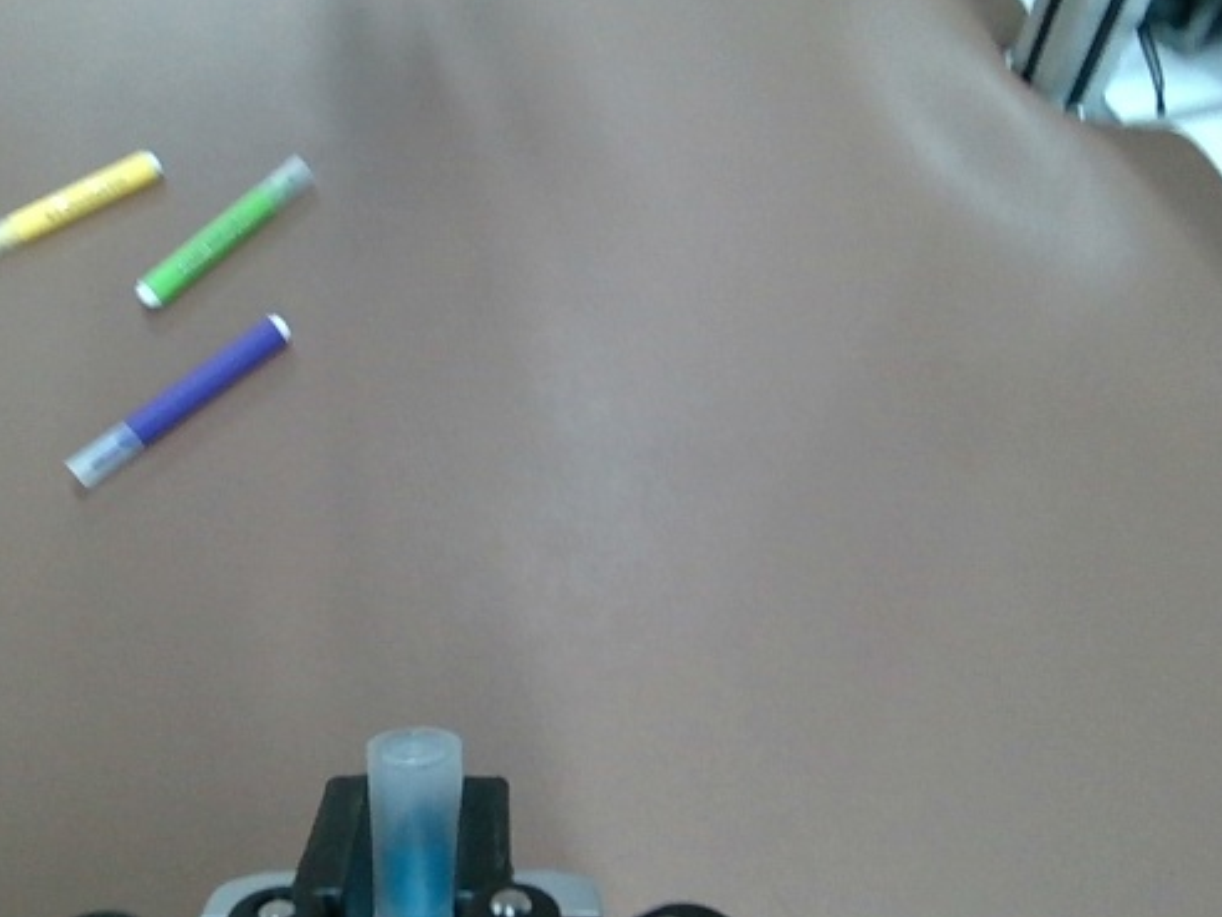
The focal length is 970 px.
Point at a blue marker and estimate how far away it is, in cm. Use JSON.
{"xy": [267, 339], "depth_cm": 50.3}
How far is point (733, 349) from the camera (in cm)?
47.3
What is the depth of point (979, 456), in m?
0.421
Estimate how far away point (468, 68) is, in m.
0.638
